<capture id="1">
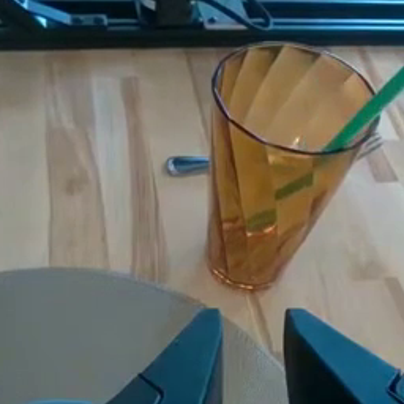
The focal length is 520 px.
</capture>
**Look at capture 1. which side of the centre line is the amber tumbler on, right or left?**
Right.

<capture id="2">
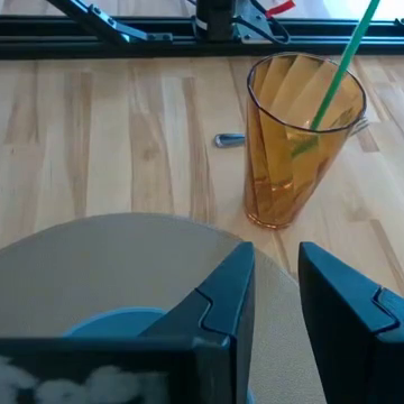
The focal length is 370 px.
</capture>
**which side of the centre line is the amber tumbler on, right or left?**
Right.

